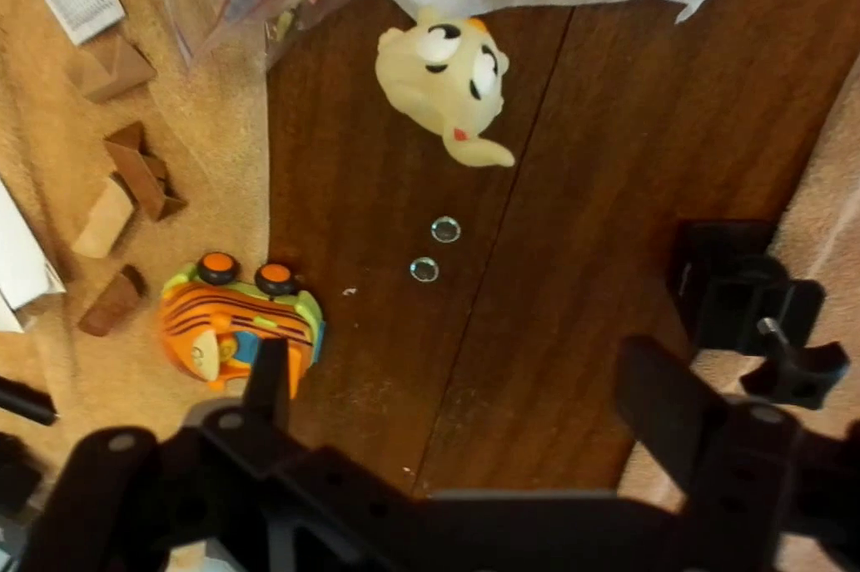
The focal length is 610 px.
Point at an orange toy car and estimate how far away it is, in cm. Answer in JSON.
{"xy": [224, 313], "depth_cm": 42.3}
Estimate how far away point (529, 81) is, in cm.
34.3
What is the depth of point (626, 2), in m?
0.31
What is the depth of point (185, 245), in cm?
45.1
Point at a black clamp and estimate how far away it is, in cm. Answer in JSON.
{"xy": [749, 308], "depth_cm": 32.5}
